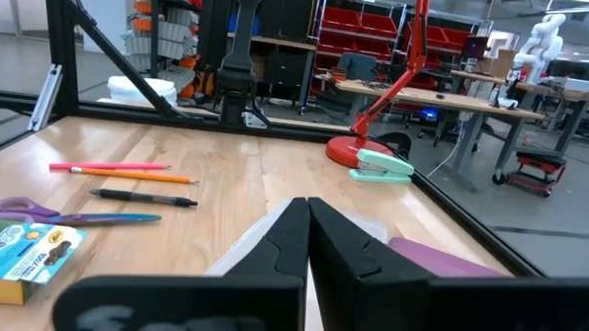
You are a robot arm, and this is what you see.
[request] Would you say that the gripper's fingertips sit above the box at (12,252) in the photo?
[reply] Yes.
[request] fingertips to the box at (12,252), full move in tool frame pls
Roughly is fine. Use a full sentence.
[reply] Seen from the gripper's frame, the fingertips reach the box at (12,252) by moving 24 centimetres left, 12 centimetres down and 13 centimetres forward.
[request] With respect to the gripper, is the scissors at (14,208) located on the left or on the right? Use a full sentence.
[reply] Relative to my fingers, the scissors at (14,208) are on my left.
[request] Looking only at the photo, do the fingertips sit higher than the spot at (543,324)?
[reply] Yes.
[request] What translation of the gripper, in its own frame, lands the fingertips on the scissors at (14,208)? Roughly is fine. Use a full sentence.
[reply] The fingertips will meet the scissors at (14,208) after a gripper-frame move of 31 centimetres left, 13 centimetres down and 23 centimetres forward.
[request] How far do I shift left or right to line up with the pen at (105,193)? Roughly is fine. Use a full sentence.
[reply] To be in line with the pen at (105,193), the fingertips should slide 23 centimetres left.
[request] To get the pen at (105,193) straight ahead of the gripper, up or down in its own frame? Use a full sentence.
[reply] For pointing at the pen at (105,193), the required vertical shift in the gripper's own frame is down.
